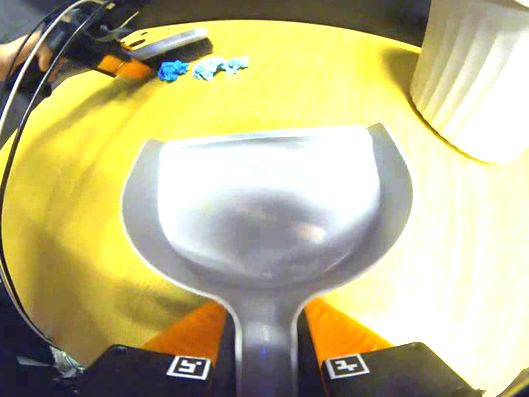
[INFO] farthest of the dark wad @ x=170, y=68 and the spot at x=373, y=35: The spot at x=373, y=35
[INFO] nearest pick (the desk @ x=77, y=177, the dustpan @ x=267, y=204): The dustpan
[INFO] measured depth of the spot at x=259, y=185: 181 millimetres
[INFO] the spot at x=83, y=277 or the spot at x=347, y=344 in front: The spot at x=347, y=344
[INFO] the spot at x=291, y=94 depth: 272 millimetres
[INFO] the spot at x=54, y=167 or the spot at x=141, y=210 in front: The spot at x=141, y=210
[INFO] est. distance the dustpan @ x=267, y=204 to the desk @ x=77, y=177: 250 millimetres
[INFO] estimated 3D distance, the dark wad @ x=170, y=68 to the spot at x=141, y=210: 275 millimetres
